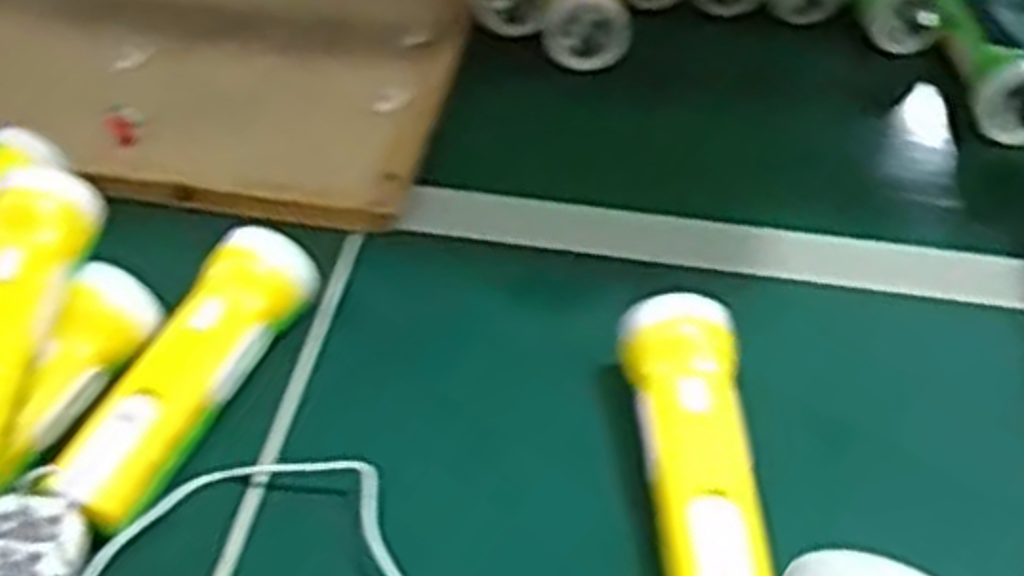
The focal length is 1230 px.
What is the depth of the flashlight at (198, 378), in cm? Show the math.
Edge pixels: (291, 238), (79, 505)
True span ~ 16.7 cm
Apparent span = sqrt((291 - 79)**2 + (505 - 238)**2) = 341 px
Distance = focal length * true span / apparent span = 1230 * 16.7 / 341 = 60.2 cm
